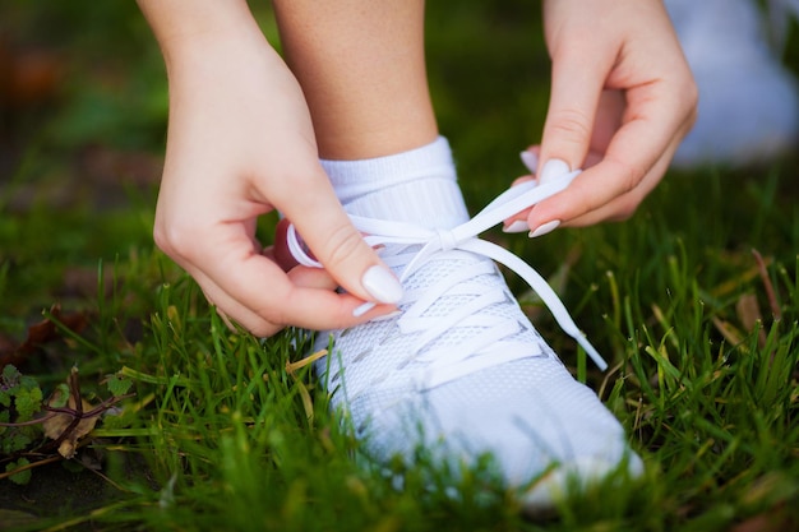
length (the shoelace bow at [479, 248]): 7.0 in
